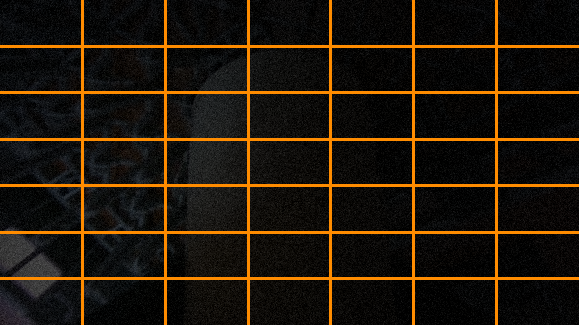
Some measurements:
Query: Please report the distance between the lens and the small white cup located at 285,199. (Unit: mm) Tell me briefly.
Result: About 73 mm from the camera.
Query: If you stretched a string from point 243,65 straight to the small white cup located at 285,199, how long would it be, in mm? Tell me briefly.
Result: approx 42 mm
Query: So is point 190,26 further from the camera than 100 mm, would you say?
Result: Yes
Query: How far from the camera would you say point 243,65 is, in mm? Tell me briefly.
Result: Estimated at 87 mm.
